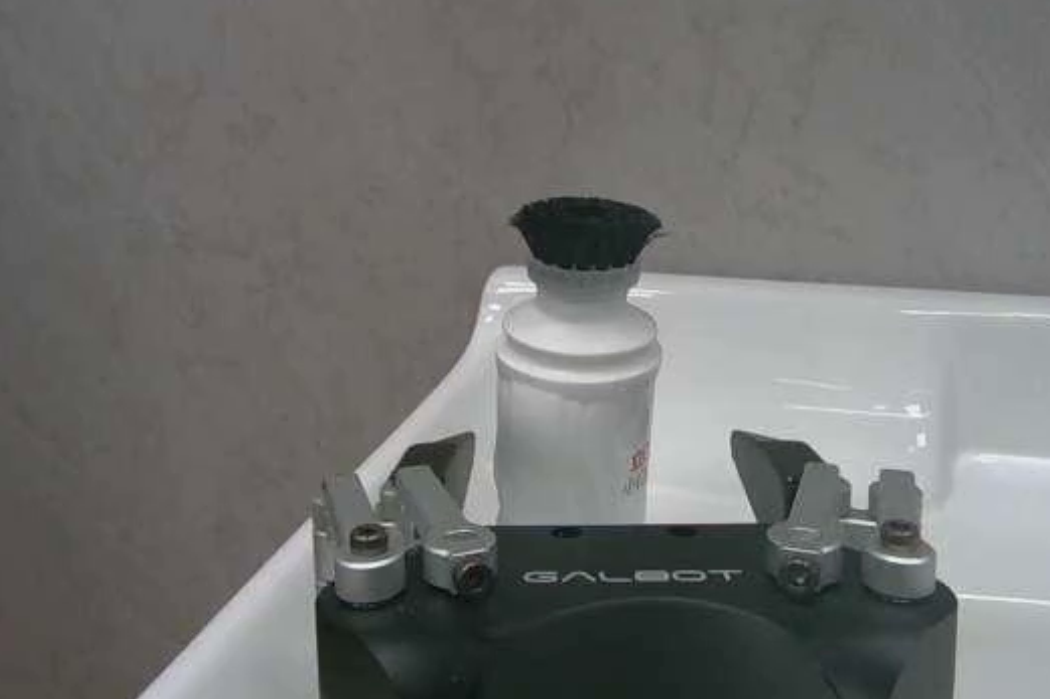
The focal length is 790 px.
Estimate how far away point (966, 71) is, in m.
0.34
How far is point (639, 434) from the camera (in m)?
0.18
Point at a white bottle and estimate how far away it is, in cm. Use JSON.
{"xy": [577, 359], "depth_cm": 17.1}
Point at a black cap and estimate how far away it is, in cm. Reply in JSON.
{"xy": [569, 232], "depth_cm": 17.1}
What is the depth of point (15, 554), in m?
0.59
